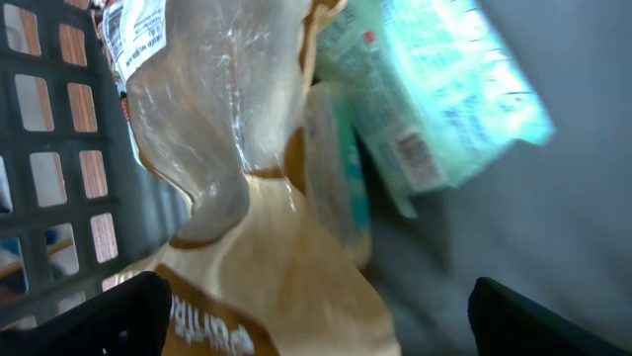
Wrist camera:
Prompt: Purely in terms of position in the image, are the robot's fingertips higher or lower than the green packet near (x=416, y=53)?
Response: lower

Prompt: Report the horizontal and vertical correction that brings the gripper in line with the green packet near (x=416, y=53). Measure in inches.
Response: right 1.7, up 2.3

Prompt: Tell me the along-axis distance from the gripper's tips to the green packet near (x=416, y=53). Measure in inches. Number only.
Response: 3.1

